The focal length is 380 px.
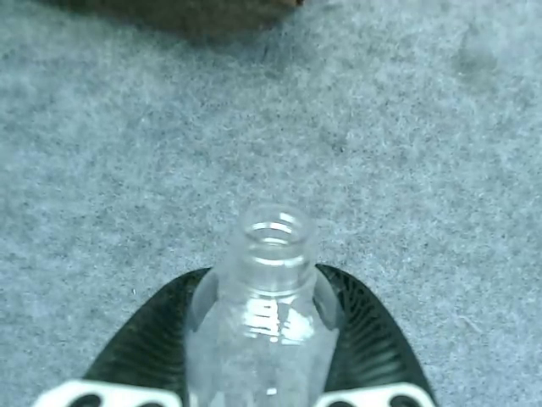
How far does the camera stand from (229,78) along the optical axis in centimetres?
15.7

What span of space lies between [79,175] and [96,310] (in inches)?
2.48

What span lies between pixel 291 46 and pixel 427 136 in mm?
70

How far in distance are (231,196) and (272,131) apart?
0.033 m

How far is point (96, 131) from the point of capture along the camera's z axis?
0.159 m

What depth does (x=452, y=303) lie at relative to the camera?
0.187 m

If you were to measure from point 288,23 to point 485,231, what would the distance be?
0.129 m

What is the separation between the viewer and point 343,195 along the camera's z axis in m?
0.171

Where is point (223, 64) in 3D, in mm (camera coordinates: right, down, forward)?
(-23, -57, 156)

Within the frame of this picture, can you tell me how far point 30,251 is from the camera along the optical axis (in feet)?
0.554

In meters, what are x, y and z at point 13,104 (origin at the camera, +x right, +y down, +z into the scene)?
(-0.108, -0.040, 0.155)

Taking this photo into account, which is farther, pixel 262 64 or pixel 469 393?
pixel 469 393

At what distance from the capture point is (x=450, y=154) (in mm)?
170

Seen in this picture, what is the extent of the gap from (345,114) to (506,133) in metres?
0.073

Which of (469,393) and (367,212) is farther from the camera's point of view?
(469,393)

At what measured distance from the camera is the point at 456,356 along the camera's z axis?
194 mm

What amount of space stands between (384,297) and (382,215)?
0.041m

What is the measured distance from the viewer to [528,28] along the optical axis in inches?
6.29

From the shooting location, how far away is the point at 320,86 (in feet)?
0.525

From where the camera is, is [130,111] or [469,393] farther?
[469,393]

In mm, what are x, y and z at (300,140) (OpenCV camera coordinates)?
(9, -28, 164)
